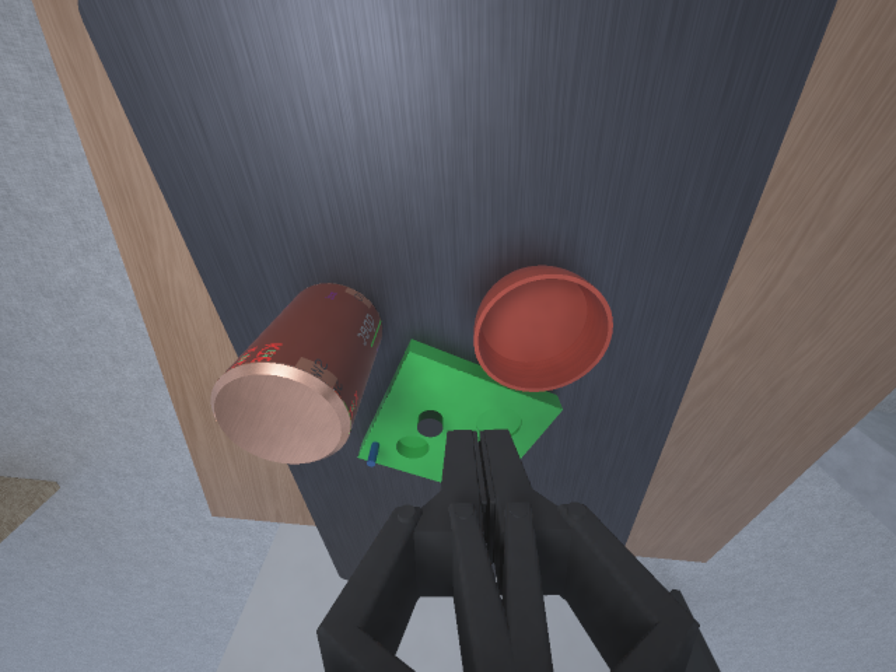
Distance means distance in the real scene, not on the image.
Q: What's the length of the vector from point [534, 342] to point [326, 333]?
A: 165 millimeters
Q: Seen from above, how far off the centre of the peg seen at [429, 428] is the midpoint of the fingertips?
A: 117 millimeters
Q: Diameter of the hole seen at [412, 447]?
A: 32 millimeters
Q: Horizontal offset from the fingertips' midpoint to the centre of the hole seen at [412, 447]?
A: 157 millimeters
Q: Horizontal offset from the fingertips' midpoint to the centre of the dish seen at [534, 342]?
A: 60 millimeters
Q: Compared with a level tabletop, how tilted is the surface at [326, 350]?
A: 90°
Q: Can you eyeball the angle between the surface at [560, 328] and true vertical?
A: 90°
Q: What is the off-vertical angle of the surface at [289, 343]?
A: 0°
